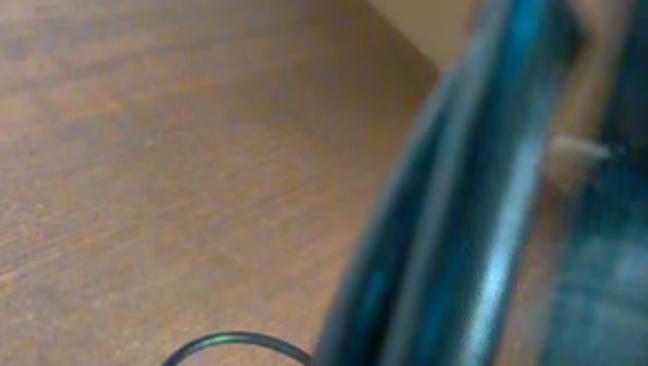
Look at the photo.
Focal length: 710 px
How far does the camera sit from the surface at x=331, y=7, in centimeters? Somewhere near 82 centimeters.
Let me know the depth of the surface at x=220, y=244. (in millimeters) It's about 498 millimeters away.
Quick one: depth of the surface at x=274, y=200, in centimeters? 56 centimeters.
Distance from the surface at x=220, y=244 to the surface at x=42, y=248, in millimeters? Best guess: 120 millimeters.
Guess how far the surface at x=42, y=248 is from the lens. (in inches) About 17 inches from the camera.
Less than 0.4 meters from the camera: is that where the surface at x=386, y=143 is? Nope.
